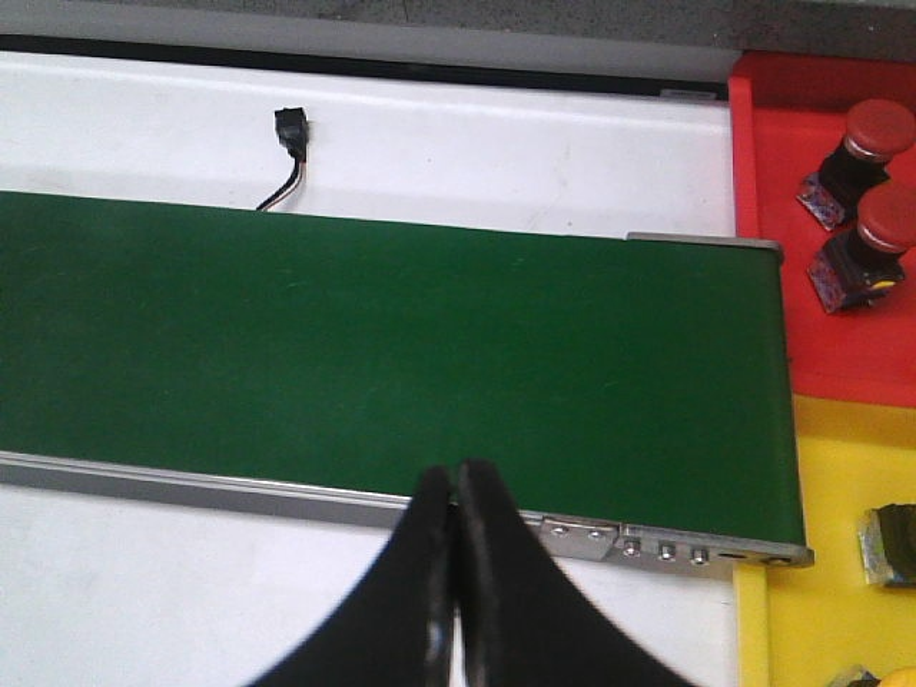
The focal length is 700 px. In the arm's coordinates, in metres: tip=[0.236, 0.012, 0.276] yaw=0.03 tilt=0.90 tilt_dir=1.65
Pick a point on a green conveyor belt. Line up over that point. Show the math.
Green conveyor belt: at (325, 351)
Spot straight below the gripper: (503, 656)
Error right in the picture: about -0.082 m
Error up in the picture: about 0.137 m
Picture right, in the arm's axes = (cos(yaw), sin(yaw)) = (cos(0.03), sin(0.03)) = (1.000, 0.030)
Picture up, in the arm's axes = (-sin(yaw), cos(yaw)) = (-0.030, 1.000)
Move = error right * picture right + error up * picture up = -0.082 * (1.000, 0.030) + 0.137 * (-0.030, 1.000) = (-0.086, 0.135) m
New position = tip + move = (0.236, 0.012) + (-0.086, 0.135) = (0.150, 0.147) m
Distance to move = sqrt((-0.086)^2 + 0.135^2) = 0.160 m
Lined up before the move (within 0.02 m)? 0.160 >= 0.02, so no
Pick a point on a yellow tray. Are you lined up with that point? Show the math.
Yellow tray: at (812, 621)
Spot straight below the gripper: (503, 656)
Error right in the picture: about 0.147 m
Error up in the picture: about 0.020 m
Picture right, in the arm's axes = (cos(yaw), sin(yaw)) = (cos(0.03), sin(0.03)) = (1.000, 0.030)
Picture up, in the arm's axes = (-sin(yaw), cos(yaw)) = (-0.030, 1.000)
Move = error right * picture right + error up * picture up = 0.147 * (1.000, 0.030) + 0.020 * (-0.030, 1.000) = (0.146, 0.024) m
New position = tip + move = (0.236, 0.012) + (0.146, 0.024) = (0.382, 0.036) m
Distance to move = sqrt(0.146^2 + 0.024^2) = 0.148 m
Lined up (within 0.02 m)? 0.148 >= 0.02, so no
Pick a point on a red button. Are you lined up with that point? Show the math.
Red button: at (879, 125)
Spot straight below the gripper: (503, 656)
Error right in the picture: about 0.216 m
Error up in the picture: about 0.258 m
Picture right, in the arm's axes = (cos(yaw), sin(yaw)) = (cos(0.03), sin(0.03)) = (1.000, 0.030)
Picture up, in the arm's axes = (-sin(yaw), cos(yaw)) = (-0.030, 1.000)
Move = error right * picture right + error up * picture up = 0.216 * (1.000, 0.030) + 0.258 * (-0.030, 1.000) = (0.208, 0.264) m
New position = tip + move = (0.236, 0.012) + (0.208, 0.264) = (0.444, 0.276) m
Distance to move = sqrt(0.208^2 + 0.264^2) = 0.336 m
Lined up (within 0.02 m)? 0.336 >= 0.02, so no
